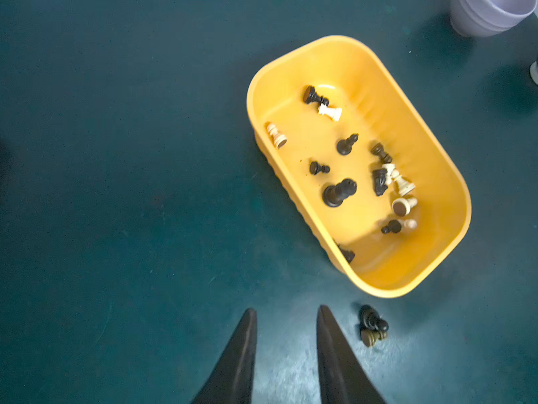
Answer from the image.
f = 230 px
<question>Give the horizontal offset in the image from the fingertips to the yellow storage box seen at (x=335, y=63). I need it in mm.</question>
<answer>59 to the right</answer>
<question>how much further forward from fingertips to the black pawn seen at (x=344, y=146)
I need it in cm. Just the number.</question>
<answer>21.5</answer>
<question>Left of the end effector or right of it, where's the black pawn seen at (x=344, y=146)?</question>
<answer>right</answer>
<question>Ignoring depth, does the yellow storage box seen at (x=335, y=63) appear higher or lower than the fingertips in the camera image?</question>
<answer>higher</answer>
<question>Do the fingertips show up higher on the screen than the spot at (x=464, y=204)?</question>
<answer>no</answer>
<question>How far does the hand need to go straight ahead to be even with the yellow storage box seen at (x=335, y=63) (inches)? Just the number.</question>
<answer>9.8</answer>
